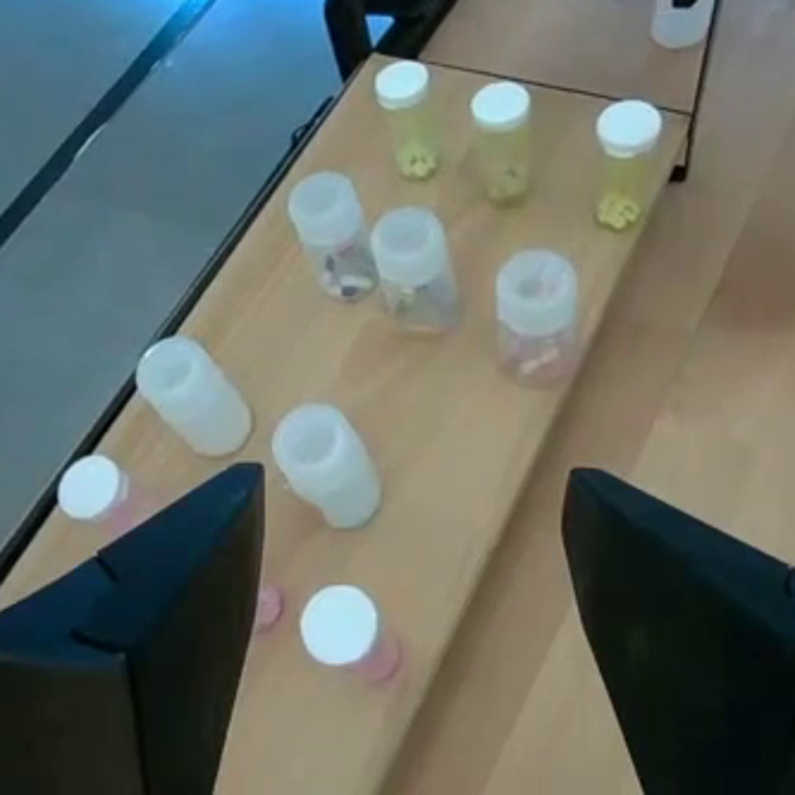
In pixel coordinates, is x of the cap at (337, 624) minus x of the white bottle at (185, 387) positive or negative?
positive

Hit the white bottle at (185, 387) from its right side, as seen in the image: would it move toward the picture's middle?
no

